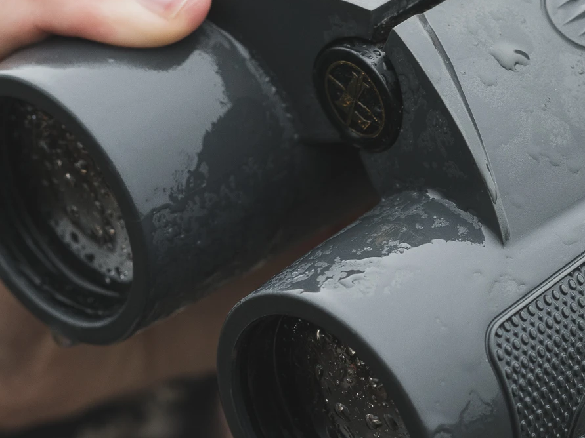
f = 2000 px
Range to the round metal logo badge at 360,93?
about 32.5 centimeters
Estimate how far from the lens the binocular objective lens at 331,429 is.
about 32.0 centimeters
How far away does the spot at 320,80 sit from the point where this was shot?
about 33.1 centimeters
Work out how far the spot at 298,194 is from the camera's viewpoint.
about 33.9 centimeters
